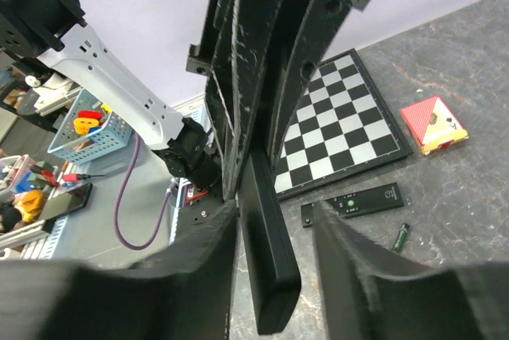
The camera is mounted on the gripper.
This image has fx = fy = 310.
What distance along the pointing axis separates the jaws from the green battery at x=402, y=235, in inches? 4.2 in.
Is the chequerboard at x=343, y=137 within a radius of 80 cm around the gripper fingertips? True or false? True.
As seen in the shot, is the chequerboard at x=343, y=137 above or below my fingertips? Above.
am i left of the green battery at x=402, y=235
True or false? True.
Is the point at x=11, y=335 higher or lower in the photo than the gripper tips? Lower.
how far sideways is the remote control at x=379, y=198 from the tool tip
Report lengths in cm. Right 14.7 cm.
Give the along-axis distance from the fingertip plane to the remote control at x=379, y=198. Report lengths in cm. 16.8 cm.
